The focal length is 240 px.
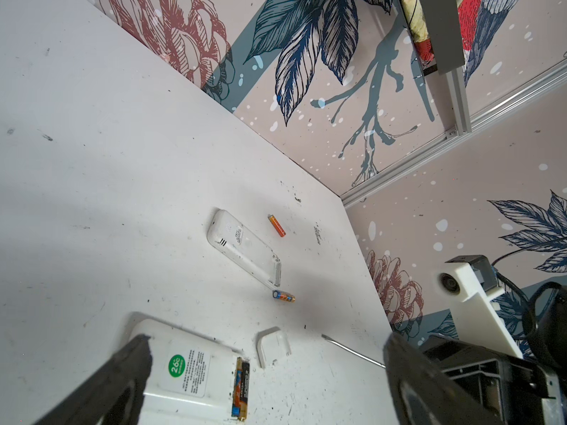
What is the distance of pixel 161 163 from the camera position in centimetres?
29.4

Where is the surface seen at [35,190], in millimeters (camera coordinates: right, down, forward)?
(-200, -16, 177)

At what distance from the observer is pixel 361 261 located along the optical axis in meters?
0.76

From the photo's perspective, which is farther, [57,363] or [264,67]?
[264,67]

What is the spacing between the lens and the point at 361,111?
26.16 inches

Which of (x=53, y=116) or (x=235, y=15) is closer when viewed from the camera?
(x=53, y=116)

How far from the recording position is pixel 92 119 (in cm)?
24.3

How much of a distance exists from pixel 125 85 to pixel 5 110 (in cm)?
14.6

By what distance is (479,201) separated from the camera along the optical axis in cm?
70.6

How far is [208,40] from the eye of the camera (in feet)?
1.43

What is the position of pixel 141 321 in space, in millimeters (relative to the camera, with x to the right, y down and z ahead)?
(-119, 85, 193)

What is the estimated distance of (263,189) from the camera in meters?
0.47

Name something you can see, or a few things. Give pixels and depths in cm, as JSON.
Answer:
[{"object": "small white remote control", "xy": [185, 371], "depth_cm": 19.5}, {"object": "loose white battery cover", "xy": [273, 345], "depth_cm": 30.7}, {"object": "blue-and-gold battery", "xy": [283, 296], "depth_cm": 35.8}]

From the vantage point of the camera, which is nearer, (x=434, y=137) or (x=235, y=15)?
(x=235, y=15)

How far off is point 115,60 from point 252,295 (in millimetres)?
354

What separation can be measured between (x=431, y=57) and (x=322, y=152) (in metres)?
0.37

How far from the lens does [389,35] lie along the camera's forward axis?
0.52 m

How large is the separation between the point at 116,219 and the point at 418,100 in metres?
0.75
